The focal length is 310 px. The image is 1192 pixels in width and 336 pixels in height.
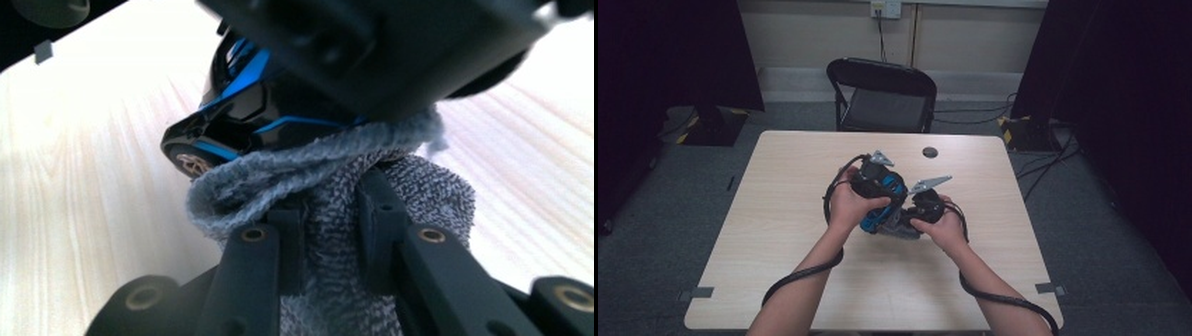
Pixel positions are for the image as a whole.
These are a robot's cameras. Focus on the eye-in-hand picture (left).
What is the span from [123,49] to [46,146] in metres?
0.132

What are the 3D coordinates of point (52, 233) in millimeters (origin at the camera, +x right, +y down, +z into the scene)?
(-176, 47, 221)

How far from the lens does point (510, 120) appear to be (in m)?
0.176

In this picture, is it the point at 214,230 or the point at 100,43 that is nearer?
the point at 214,230

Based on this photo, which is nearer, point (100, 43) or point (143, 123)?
point (143, 123)

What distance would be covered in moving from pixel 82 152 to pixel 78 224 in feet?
0.239

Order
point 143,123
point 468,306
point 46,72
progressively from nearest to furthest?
1. point 468,306
2. point 143,123
3. point 46,72

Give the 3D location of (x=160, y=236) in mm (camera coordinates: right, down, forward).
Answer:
(-86, 43, 196)

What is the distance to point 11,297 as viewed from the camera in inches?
7.92

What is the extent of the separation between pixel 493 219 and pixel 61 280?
255 millimetres

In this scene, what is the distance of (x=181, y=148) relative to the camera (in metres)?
0.104

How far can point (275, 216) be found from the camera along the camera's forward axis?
2.88 inches

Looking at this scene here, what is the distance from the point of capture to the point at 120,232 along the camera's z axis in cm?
20.6

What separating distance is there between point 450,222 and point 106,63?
0.371 metres

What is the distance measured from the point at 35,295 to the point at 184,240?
0.105 metres

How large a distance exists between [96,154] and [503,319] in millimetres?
291

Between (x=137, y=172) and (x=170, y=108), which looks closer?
(x=137, y=172)

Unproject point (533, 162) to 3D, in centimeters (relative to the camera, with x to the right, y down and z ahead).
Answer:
(12.4, -0.3, 16.1)

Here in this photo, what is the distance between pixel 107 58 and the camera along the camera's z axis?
33.9 cm

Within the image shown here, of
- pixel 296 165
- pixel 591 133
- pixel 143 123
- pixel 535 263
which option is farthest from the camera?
pixel 143 123

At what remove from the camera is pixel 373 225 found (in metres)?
0.072

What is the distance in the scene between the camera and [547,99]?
178 mm

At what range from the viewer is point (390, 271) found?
0.240ft
